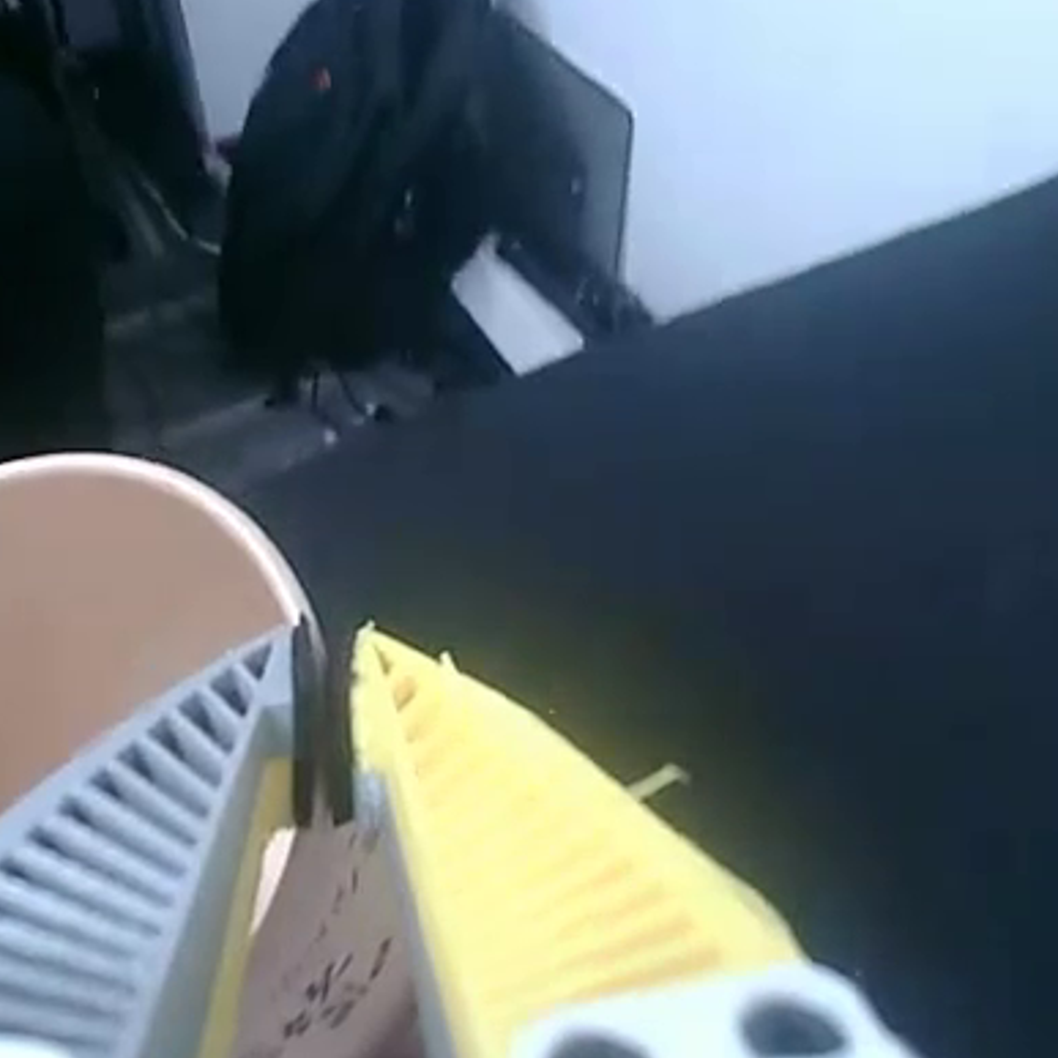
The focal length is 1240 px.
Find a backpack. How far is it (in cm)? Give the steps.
Position in the image: (356, 211)
Opposite edges: (236, 144), (482, 150)
Apparent size = sqrt((482 - 236)^2 + (150 - 144)^2) = 246 px
Real size: about 32.6 cm
Depth = focal length * real size / apparent size = 1240 * 32.6 / 246 = 164.3 cm
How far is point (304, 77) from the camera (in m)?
1.537
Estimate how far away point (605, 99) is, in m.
1.334
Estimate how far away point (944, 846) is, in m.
0.355
